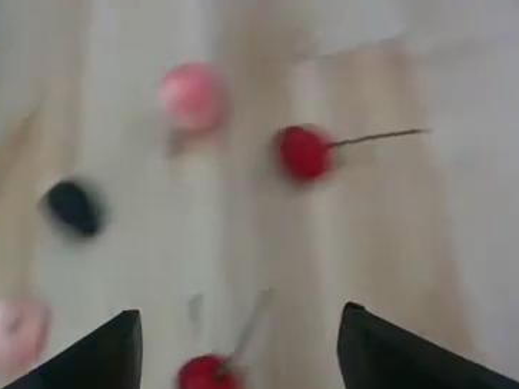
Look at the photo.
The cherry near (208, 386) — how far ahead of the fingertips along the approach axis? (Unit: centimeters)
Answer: 3.8
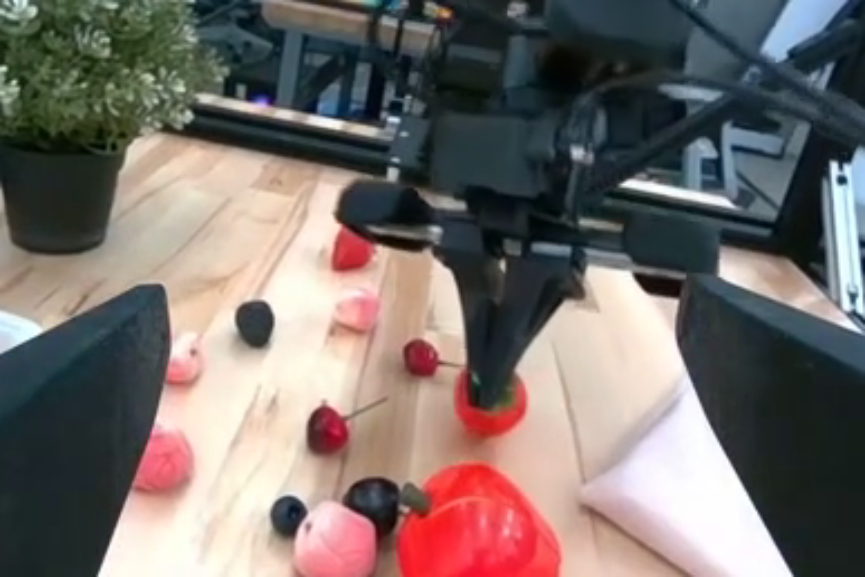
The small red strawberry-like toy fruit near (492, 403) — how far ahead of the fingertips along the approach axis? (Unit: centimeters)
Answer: 20.7
